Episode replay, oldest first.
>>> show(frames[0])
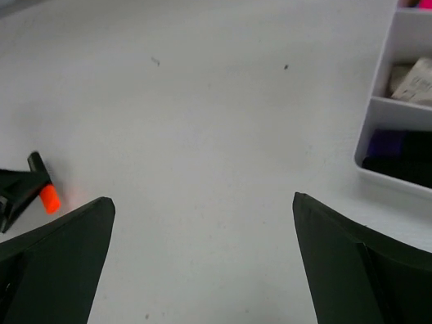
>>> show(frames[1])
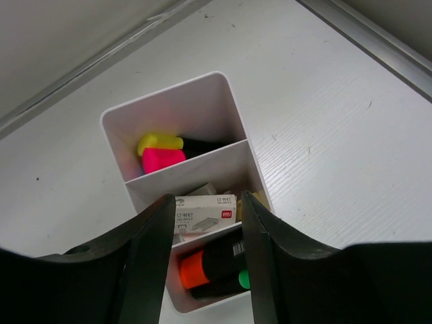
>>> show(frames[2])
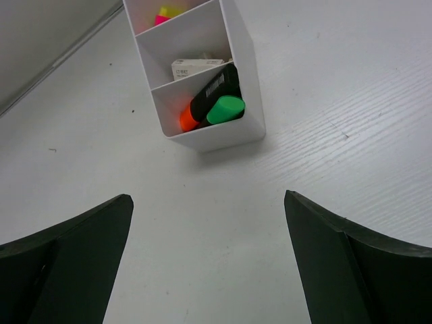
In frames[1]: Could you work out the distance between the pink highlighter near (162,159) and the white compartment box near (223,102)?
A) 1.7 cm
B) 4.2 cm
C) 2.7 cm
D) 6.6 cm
D
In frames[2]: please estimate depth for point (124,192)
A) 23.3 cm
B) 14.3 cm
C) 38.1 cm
C
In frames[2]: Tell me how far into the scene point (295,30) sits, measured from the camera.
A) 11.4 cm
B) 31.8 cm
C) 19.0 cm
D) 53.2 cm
B
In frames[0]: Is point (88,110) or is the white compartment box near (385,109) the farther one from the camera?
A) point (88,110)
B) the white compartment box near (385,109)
A
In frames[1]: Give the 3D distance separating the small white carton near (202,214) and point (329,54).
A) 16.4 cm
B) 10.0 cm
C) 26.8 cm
C
